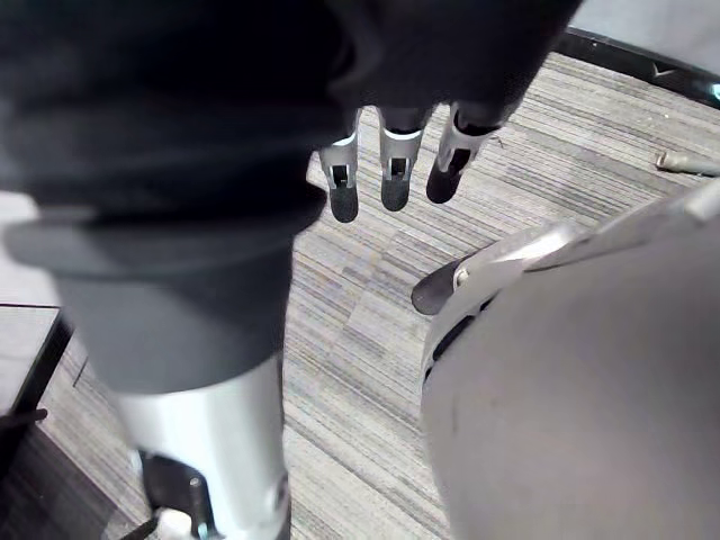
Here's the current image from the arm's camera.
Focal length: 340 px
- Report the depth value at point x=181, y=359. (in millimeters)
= 62
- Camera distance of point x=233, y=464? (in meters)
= 0.072
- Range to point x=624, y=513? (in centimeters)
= 8.0
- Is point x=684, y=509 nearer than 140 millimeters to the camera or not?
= yes
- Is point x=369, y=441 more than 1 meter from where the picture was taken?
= no
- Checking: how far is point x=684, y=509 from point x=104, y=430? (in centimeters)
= 94.9
